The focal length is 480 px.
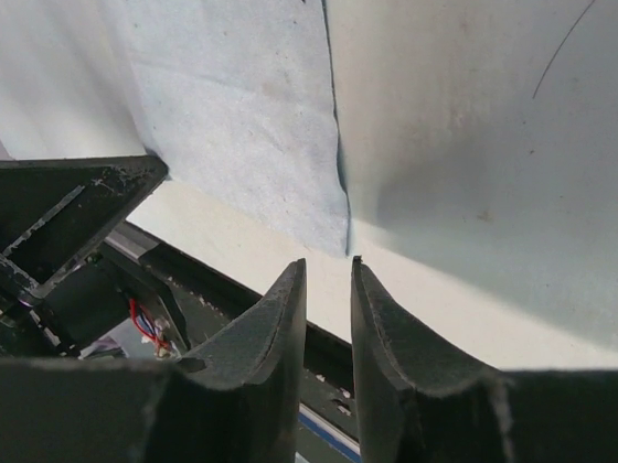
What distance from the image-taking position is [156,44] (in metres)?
0.192

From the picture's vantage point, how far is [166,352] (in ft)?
1.502

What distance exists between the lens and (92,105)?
0.931 ft

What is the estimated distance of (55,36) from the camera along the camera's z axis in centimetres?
26.7

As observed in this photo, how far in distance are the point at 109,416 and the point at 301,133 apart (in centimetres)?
13.1

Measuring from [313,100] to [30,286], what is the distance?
0.510 feet

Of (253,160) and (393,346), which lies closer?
(393,346)

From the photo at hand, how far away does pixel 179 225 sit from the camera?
0.288 meters

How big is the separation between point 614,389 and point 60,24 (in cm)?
29.6

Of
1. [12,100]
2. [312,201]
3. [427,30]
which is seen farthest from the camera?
[12,100]

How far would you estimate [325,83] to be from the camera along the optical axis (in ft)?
0.442

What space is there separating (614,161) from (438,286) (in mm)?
68

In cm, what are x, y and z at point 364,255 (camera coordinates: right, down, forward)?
(2.0, 0.8, 16.7)

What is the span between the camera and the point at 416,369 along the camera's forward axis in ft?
0.236

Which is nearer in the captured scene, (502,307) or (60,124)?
(502,307)

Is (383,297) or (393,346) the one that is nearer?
(393,346)

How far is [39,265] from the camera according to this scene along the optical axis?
8.71 inches

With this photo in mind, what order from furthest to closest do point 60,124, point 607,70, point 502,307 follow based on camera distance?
1. point 60,124
2. point 502,307
3. point 607,70

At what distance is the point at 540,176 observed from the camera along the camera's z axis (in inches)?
4.04

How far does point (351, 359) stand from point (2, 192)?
0.581 ft

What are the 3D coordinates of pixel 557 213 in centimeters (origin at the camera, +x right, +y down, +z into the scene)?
(5.6, -0.4, 10.4)

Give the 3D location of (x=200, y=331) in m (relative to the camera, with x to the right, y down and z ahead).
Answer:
(-0.082, 0.076, 0.368)

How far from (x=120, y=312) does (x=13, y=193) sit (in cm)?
22.8
